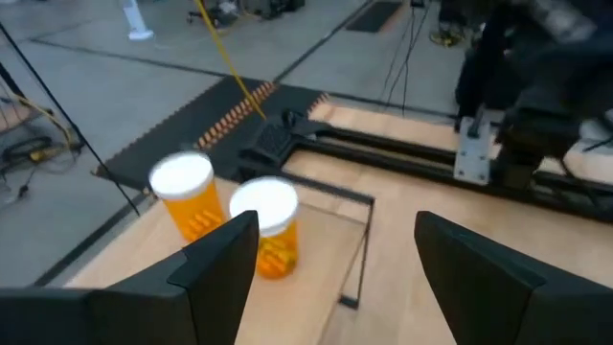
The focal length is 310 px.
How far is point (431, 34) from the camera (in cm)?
333.3
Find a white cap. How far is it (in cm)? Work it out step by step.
Location: (182, 173)
Edges: (152, 190), (209, 161)
Size in pixels = √((209 - 152)² + (190 - 161)²) = 64 px
True size ≈ 4.4 cm
Depth = focal length × true size / size in pixels = 310 × 4.4 / 64 = 21.3 cm
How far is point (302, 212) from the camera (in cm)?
28.3
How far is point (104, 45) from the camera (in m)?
3.496
